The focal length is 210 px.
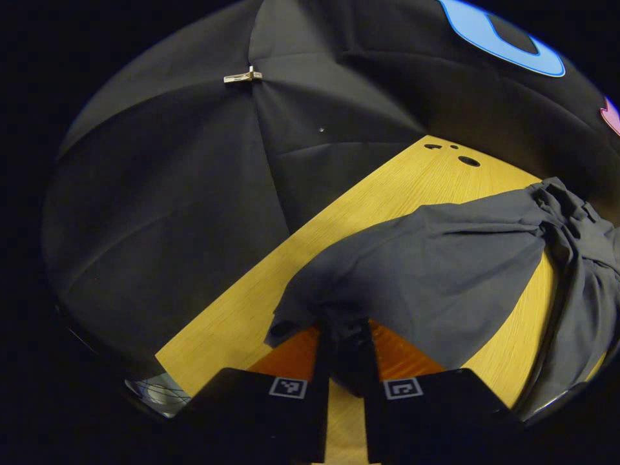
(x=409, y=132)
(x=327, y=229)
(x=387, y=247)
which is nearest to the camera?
(x=387, y=247)

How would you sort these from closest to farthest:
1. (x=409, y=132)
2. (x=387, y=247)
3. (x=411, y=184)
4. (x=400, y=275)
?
(x=400, y=275), (x=387, y=247), (x=411, y=184), (x=409, y=132)

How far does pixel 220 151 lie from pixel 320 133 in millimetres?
268

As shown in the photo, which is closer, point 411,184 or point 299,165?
point 411,184

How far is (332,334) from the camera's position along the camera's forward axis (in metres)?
0.118

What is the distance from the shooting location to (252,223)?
59.4cm

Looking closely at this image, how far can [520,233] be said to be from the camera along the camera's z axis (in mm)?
161

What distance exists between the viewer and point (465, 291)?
137 millimetres

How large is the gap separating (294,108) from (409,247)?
49.5 cm

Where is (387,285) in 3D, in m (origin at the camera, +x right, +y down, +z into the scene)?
(0.063, 0.050, 0.157)

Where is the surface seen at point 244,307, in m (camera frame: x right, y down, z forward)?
(-0.064, 0.077, 0.175)

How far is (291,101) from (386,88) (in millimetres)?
253

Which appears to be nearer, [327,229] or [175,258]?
[327,229]

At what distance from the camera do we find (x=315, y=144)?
1.737 feet

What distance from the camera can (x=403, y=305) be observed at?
14.1 cm

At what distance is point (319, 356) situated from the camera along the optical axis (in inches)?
3.46

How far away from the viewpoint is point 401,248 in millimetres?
181

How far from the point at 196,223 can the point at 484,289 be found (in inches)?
22.77

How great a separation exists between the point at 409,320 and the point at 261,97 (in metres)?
0.592

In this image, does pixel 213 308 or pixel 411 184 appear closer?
pixel 213 308

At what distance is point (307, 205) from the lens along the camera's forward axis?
633mm

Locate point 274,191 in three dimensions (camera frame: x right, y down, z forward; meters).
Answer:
(-0.106, -0.136, 0.594)

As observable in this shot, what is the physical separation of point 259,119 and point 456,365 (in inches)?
24.57
